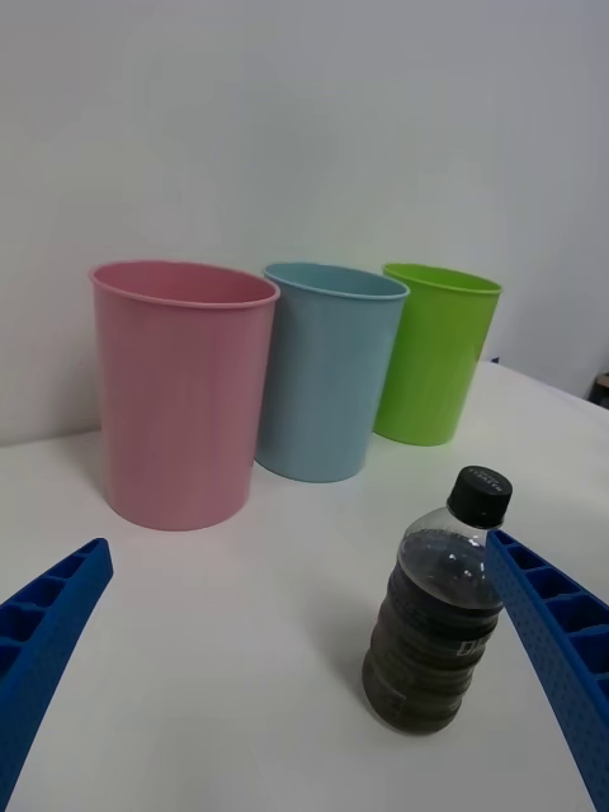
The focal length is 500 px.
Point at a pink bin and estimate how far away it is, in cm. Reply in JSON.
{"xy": [179, 395], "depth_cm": 41.3}
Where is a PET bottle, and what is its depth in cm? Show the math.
Location: (438, 622)
Edges: (388, 583), (498, 616)
Apparent size = √((498 − 388)² + (616 − 583)²) = 115 px
True size ≈ 6.5 cm
Distance from the camera = focal length × true size ÷ apparent size = 500 × 6.5 ÷ 115 = 28.3 cm
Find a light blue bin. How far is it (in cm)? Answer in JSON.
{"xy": [327, 373], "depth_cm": 52.2}
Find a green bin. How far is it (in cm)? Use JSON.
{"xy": [438, 354], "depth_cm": 64.0}
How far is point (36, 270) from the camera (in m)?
0.502
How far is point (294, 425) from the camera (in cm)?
55.4
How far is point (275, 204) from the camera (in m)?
0.619
